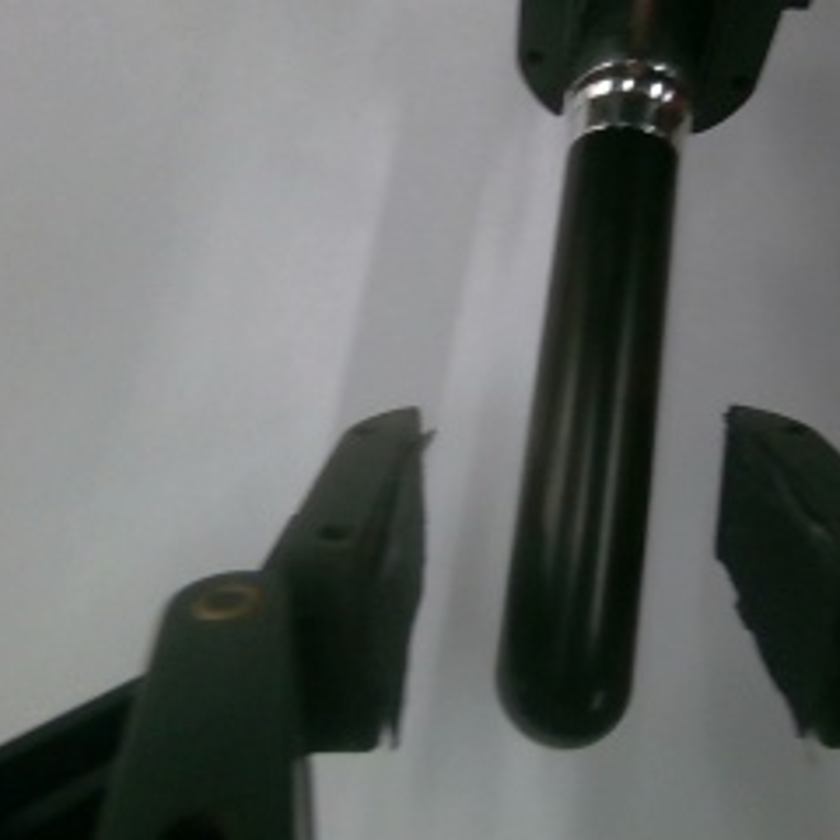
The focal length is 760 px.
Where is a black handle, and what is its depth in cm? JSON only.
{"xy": [586, 481], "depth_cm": 9.2}
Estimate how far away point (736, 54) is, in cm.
11.2
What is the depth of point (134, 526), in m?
0.144
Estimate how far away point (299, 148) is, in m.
0.166
